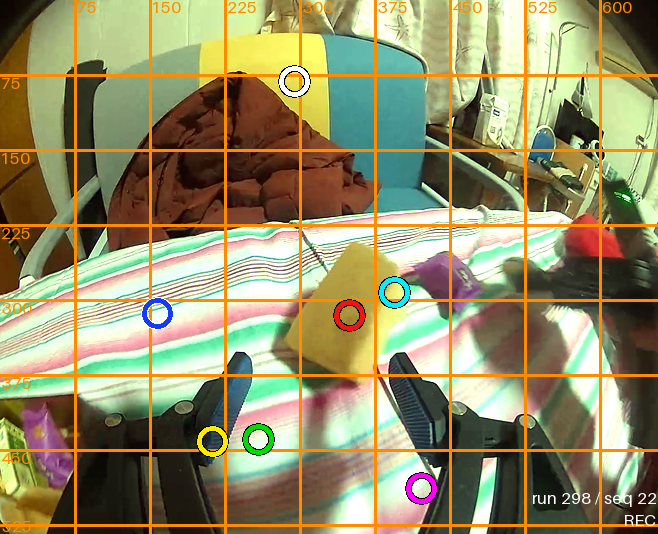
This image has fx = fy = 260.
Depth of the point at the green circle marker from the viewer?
The z-distance from the camera to the point at the green circle marker is 4.9 in.
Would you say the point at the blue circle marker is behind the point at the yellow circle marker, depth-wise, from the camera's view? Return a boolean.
true
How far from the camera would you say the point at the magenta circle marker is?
The distance from the camera to the point at the magenta circle marker is 4.0 in.
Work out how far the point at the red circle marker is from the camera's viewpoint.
The distance between the lens and the point at the red circle marker is 5.8 in.
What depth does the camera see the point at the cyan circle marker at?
Looking through the camera, the point at the cyan circle marker is about 6.3 in away.
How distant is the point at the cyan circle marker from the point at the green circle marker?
The 3D distance between the point at the green circle marker and the point at the cyan circle marker comes to 4.9 in.
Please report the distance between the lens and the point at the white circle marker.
By my estimate, the point at the white circle marker is 23.9 in from the camera.
